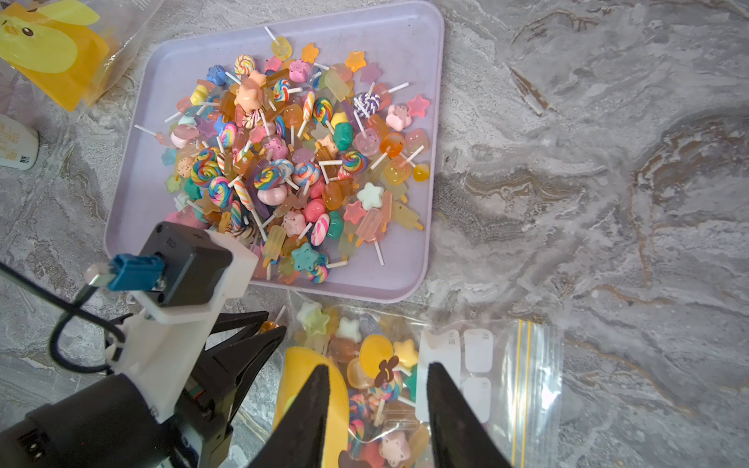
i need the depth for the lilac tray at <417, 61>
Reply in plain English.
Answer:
The camera is 255 mm from the lilac tray at <417, 61>.
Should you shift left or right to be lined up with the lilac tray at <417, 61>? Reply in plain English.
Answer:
Going by the photo, right.
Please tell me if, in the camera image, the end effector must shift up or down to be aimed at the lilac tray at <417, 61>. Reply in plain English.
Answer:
I'd say up.
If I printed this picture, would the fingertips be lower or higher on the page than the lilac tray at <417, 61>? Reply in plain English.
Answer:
The fingertips are lower in the picture.
